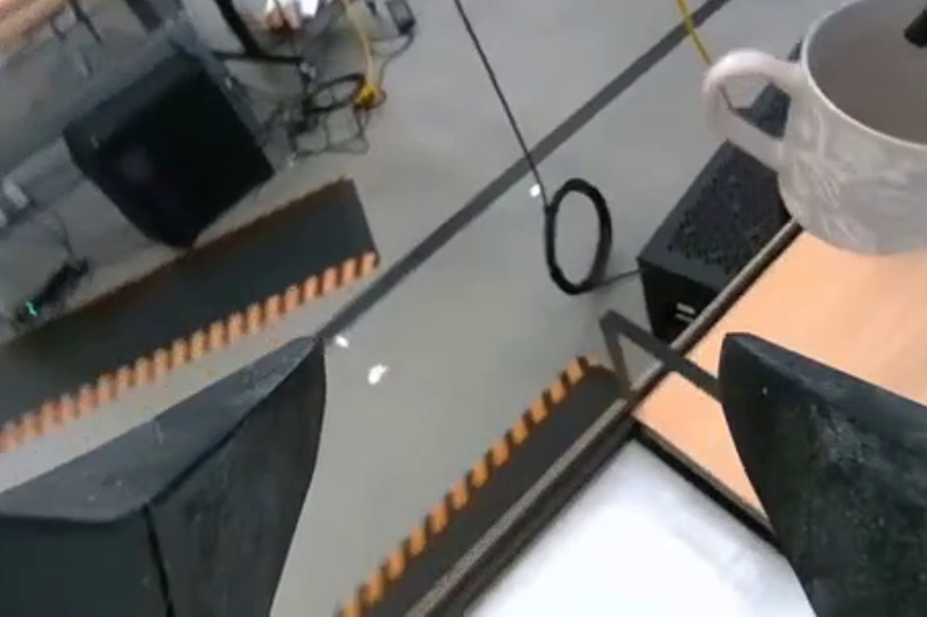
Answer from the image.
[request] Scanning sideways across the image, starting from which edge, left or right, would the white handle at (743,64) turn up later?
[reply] left
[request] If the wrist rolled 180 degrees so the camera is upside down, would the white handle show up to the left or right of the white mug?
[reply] right
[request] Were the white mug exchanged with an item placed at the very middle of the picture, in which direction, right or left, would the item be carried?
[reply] right
